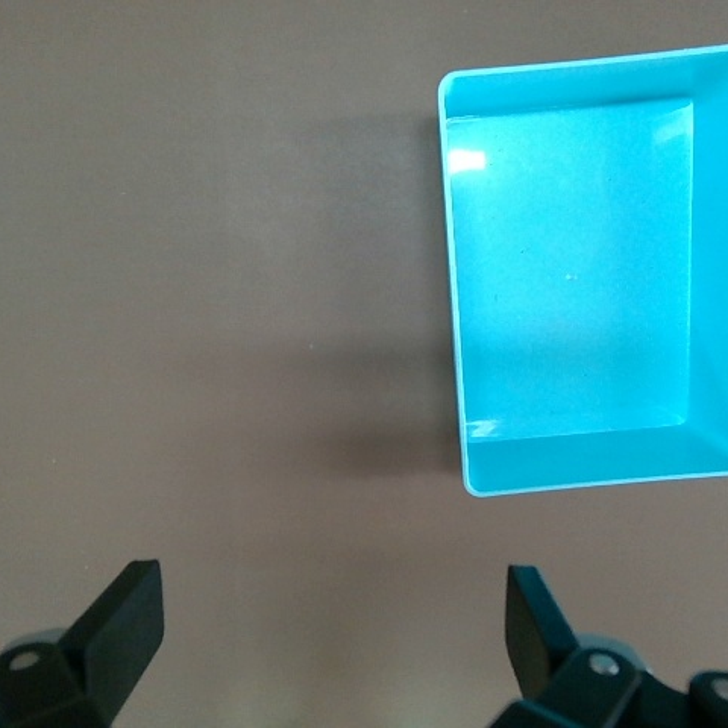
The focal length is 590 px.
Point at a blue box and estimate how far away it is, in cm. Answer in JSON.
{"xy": [611, 182], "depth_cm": 51.5}
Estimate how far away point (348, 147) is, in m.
0.51
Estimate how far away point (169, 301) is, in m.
0.54
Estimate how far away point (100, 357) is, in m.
0.55
